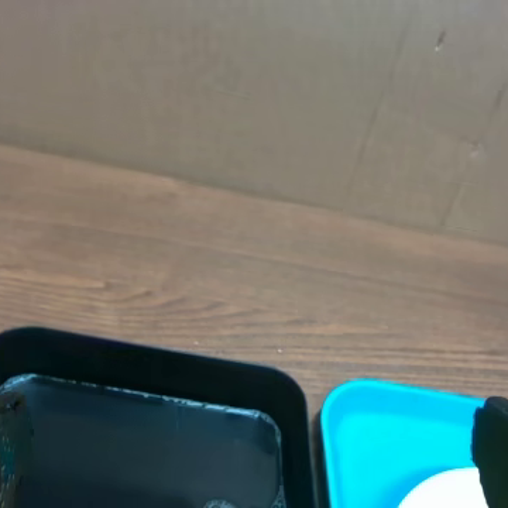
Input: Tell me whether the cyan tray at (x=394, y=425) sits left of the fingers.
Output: no
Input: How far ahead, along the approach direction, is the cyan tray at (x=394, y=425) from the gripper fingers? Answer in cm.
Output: 16.5 cm in the pointing direction.
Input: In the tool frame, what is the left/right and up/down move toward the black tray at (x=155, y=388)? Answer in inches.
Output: Shift 2.4 in left and 5.1 in down.
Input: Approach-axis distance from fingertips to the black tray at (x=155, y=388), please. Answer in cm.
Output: 14.9 cm or so.
